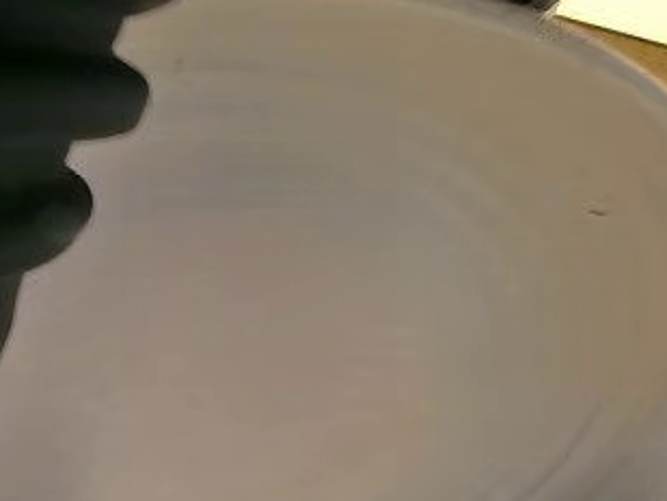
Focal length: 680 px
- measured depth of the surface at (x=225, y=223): 6 inches
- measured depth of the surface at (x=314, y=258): 6 inches
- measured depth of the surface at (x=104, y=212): 5 inches
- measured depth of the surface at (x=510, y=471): 7 inches
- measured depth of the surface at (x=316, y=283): 7 inches
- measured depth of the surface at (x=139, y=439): 7 inches
